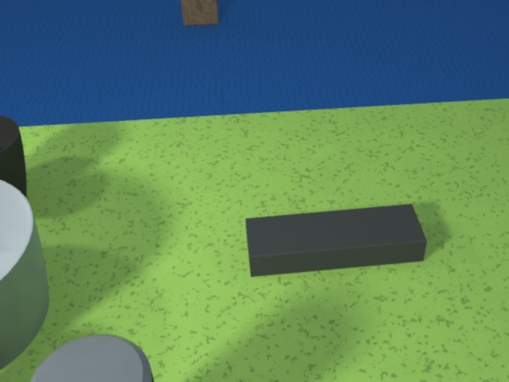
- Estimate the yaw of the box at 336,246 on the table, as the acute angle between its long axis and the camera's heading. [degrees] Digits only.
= 87
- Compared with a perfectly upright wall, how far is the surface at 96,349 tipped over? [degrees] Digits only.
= 90
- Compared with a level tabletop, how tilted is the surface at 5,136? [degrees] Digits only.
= 82
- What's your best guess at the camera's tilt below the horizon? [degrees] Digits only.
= 41
